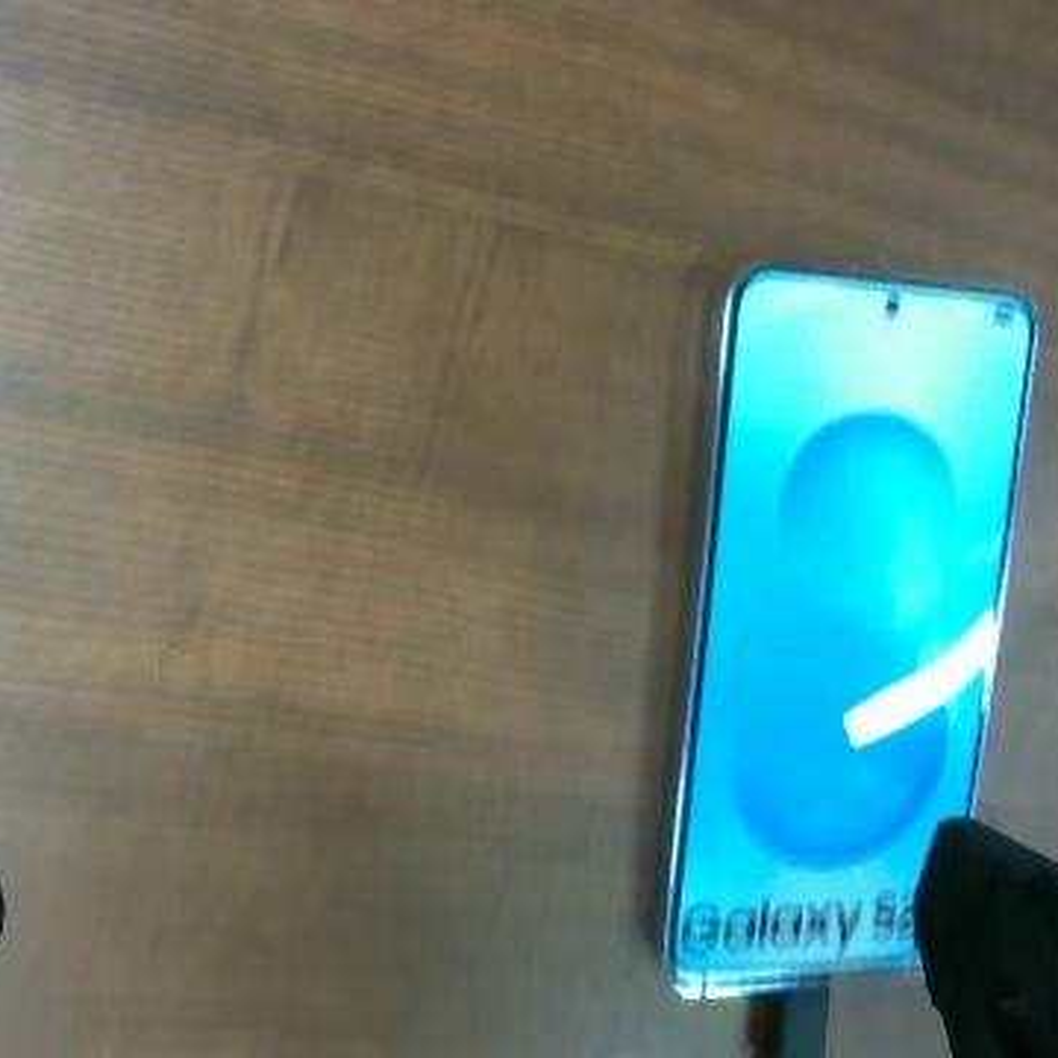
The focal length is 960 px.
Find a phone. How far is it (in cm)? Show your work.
Pixel: (874, 368)
Edges: (810, 981), (885, 277)
Size in the image = √((885 − 810)² + (981 − 277)²) = 708 px
Actual size ≈ 14.7 cm
Depth = focal length × actual size ÷ size in the image = 960 × 14.7 ÷ 708 = 19.9 cm
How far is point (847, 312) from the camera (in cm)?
18.5
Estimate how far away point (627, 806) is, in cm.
19.5
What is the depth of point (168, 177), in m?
0.162
